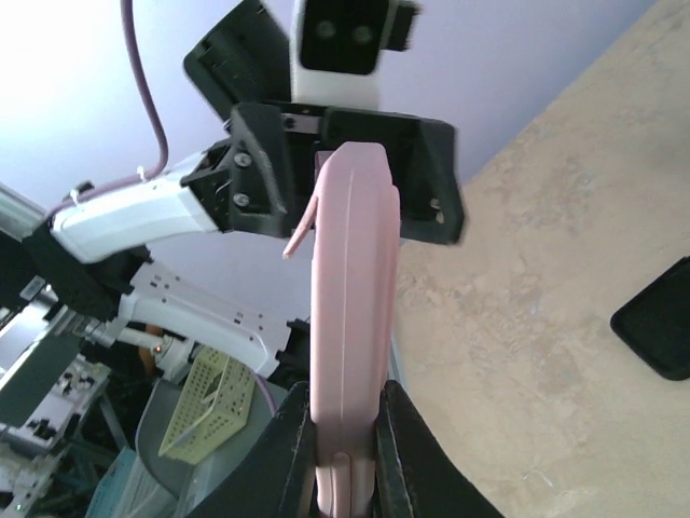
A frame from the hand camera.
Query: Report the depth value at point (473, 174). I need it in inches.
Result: The estimated depth of point (473, 174) from the camera is 30.0 in.
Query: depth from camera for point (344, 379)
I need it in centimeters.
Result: The camera sees point (344, 379) at a depth of 7.0 cm.
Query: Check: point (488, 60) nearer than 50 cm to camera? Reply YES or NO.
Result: NO
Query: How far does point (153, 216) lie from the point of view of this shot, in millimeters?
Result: Point (153, 216) has a depth from the camera of 375 mm.
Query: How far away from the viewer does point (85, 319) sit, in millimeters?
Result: The z-distance from the camera to point (85, 319) is 922 mm.
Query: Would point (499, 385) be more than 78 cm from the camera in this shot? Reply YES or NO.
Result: NO
